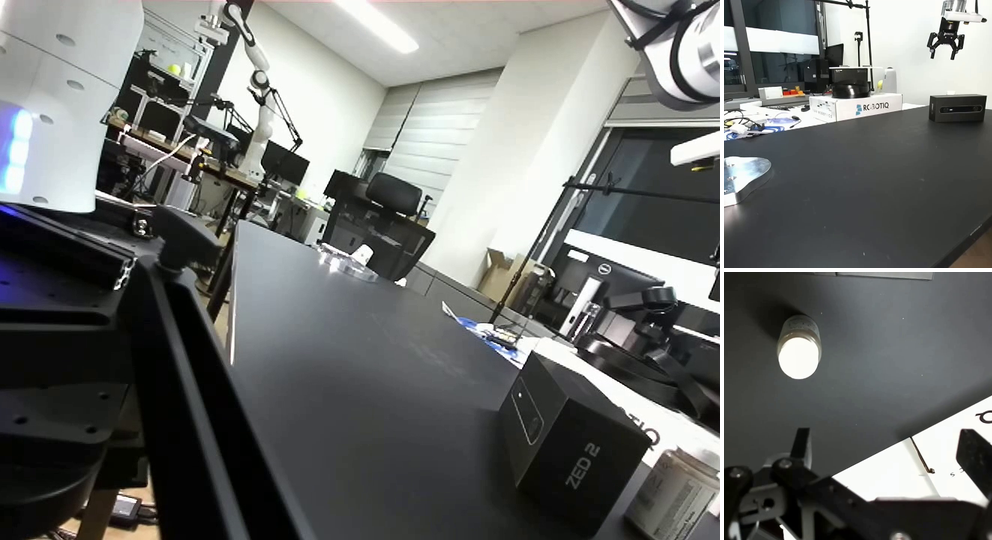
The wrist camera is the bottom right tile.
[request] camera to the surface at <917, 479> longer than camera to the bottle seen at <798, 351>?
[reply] yep
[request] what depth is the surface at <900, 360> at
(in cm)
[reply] 41.8 cm
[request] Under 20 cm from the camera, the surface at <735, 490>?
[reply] yep
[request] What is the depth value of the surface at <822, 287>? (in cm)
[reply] 34.8 cm
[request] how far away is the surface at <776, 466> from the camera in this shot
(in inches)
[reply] 4.3 in
